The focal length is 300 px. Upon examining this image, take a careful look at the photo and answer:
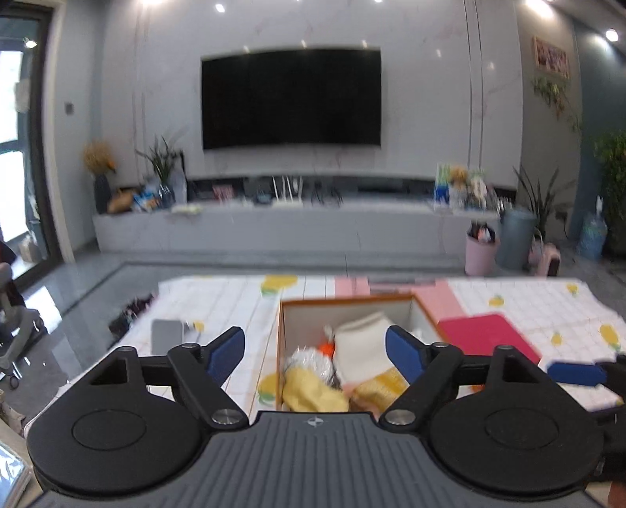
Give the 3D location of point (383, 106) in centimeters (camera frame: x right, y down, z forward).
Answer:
(46.2, -98.3, 174.5)

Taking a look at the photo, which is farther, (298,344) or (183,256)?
(183,256)

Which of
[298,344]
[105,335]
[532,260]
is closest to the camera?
[298,344]

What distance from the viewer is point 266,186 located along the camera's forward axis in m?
2.001

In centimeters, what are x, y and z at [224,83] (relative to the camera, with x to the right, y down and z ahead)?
(-58.5, -113.0, 165.1)

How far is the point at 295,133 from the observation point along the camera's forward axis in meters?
1.773

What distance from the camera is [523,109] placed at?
161.7 cm

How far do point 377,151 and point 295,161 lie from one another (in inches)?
21.94

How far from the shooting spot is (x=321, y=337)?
45.1 centimetres

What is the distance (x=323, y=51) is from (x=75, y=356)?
7.021 feet

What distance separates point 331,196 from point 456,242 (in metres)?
0.905

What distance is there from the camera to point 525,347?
29.3 centimetres

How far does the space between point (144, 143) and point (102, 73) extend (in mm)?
883

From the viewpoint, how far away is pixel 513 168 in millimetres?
1809

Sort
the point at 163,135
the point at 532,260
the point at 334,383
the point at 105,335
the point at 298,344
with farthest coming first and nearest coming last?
the point at 163,135 > the point at 532,260 > the point at 105,335 > the point at 298,344 > the point at 334,383

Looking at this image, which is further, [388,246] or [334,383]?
[388,246]

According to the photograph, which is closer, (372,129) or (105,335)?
(105,335)

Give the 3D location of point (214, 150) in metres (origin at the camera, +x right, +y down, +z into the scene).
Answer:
(-0.670, -0.711, 1.846)

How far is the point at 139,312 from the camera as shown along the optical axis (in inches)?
40.45

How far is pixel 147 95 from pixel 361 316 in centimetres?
232.0

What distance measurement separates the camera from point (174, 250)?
1957mm

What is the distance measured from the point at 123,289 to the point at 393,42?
91.40 inches

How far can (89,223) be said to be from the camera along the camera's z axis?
2.012 meters
